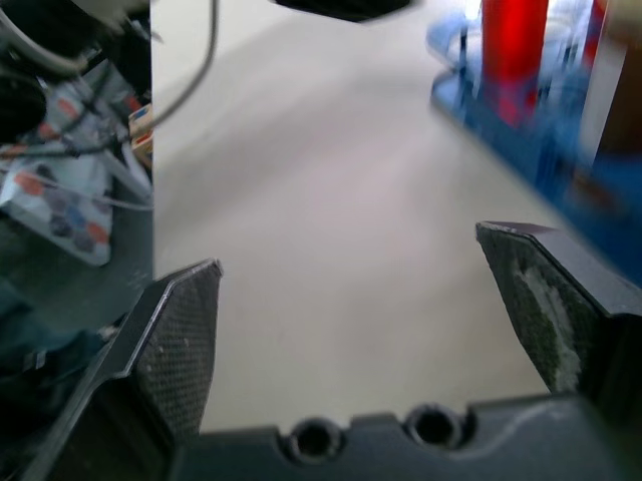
Of the surface at (539,323) and the surface at (49,79), the lower depth value goes to the surface at (539,323).
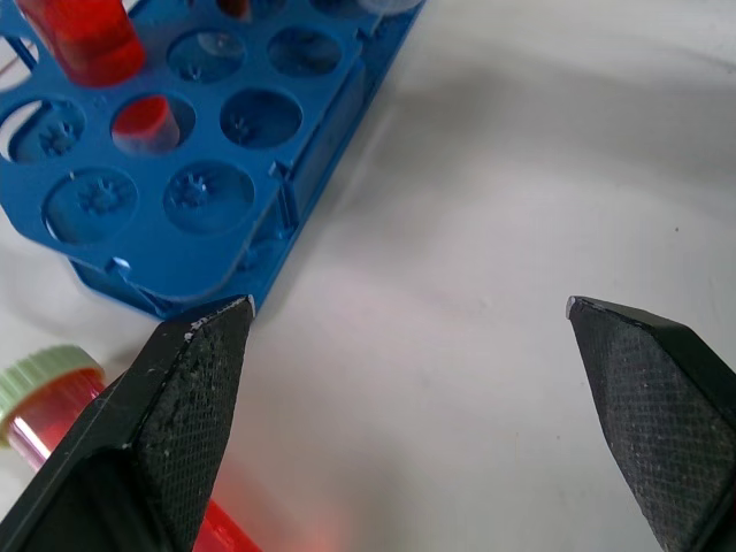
Of the surface at (78,66) and the surface at (413,159), the lower depth value goes to the surface at (78,66).
